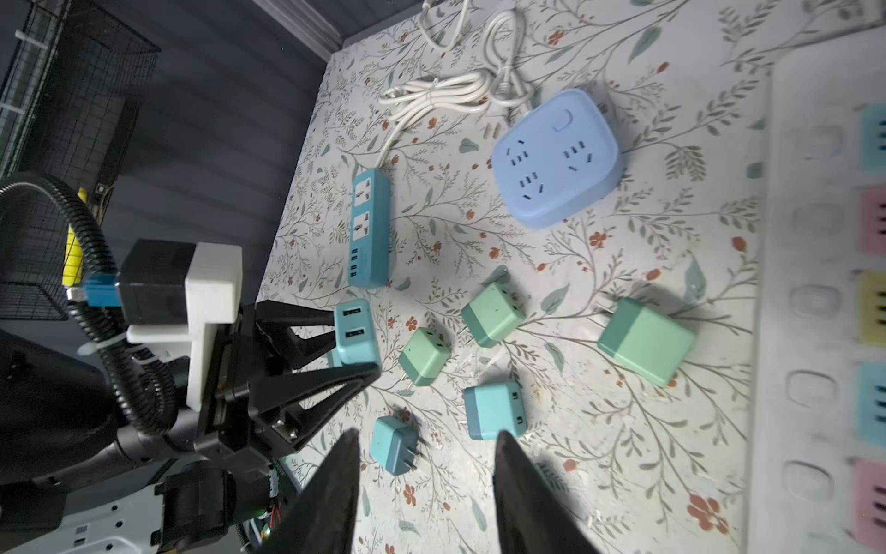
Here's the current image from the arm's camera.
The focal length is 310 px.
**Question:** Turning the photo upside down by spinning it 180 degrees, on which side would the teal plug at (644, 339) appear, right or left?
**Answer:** Left

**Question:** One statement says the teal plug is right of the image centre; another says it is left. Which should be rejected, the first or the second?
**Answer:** The second

